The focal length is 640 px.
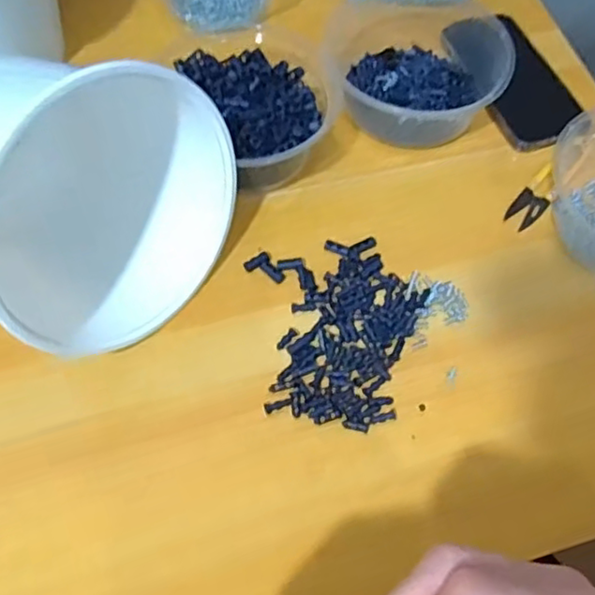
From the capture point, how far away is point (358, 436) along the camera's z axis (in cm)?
39.5

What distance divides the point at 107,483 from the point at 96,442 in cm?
2.8

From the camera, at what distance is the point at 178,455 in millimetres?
396

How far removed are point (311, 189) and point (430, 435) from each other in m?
0.210

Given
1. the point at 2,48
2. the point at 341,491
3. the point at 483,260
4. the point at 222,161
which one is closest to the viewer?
the point at 341,491

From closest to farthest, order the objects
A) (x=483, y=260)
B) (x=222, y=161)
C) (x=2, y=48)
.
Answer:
(x=222, y=161), (x=483, y=260), (x=2, y=48)

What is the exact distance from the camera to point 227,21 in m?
0.585

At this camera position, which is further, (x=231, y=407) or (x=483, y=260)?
(x=483, y=260)

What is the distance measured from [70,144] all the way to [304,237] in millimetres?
180

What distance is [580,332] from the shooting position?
1.414ft

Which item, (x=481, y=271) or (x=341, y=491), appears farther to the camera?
(x=481, y=271)

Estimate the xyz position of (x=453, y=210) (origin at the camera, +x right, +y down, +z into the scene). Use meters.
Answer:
(0.120, -0.065, 0.487)

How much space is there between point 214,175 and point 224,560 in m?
0.237

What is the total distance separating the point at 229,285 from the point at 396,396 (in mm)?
140

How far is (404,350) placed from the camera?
42.7cm

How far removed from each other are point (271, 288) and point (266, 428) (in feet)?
0.336

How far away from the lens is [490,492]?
377 millimetres

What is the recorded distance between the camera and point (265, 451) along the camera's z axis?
39.1 cm

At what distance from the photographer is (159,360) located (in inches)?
16.84

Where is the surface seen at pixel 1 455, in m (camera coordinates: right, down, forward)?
(-0.181, 0.099, 0.403)

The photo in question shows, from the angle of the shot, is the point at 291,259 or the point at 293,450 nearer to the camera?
the point at 293,450

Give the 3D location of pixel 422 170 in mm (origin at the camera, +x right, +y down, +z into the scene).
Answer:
(99, -99, 510)

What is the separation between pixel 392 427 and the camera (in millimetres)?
399
